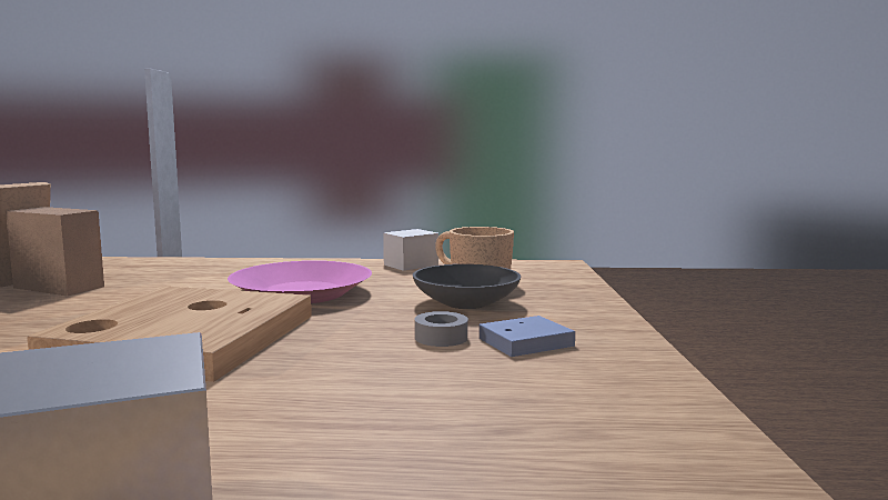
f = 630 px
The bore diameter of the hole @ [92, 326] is 4.3 centimetres.
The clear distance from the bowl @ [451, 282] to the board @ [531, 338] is 5.9 centimetres.
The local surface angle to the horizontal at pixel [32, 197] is 79°.
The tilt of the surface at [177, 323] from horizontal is 0°.
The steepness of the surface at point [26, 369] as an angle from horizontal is 0°.
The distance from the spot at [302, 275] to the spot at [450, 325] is 31.8 centimetres.
